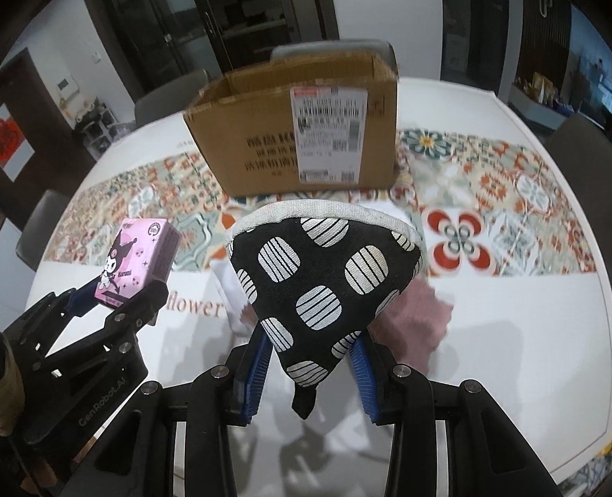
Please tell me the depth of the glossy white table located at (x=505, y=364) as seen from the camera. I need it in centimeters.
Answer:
16.5 cm.
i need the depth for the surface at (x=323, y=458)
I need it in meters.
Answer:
0.160 m.
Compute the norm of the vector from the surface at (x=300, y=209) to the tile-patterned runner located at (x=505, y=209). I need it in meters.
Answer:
0.327 m.
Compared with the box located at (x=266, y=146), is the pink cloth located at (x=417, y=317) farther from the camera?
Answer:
Nope.
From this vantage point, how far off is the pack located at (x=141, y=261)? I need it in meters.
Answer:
0.131 m.
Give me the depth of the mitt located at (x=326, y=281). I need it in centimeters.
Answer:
9.5 cm.
